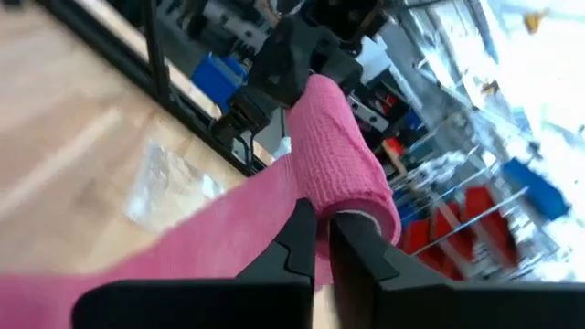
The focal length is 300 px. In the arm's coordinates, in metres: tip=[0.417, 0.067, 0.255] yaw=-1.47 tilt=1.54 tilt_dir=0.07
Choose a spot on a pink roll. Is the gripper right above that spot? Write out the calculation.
Pink roll: at (330, 173)
Going straight down, the gripper lands at: (322, 215)
Error right in the image: about -0.011 m, ignoring height (the point only appears right of the landing spot because of the viewpoint)
Error up in the image: about -0.002 m
Image right, in the arm's axes = (cos(yaw), sin(yaw)) = (cos(-1.47), sin(-1.47)) = (0.101, -0.995)
Image up, in the arm's axes = (-sin(yaw), cos(yaw)) = (0.995, 0.101)
Move = error right * image right + error up * image up = -0.011 * (0.101, -0.995) + (-0.002) * (0.995, 0.101) = (-0.003, 0.011) m
New position = tip + move = (0.417, 0.067) + (-0.003, 0.011) = (0.414, 0.078) m
Distance to move = sqrt((-0.003)^2 + 0.011^2) = 0.011 m
Lined up (within 0.02 m)? 0.011 < 0.02, so yes
